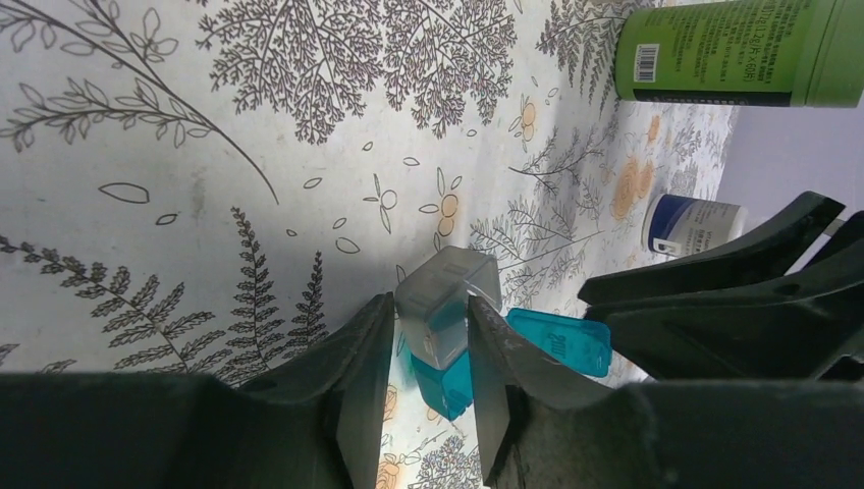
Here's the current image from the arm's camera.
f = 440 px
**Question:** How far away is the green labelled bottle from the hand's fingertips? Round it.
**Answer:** Estimated at 19 cm.

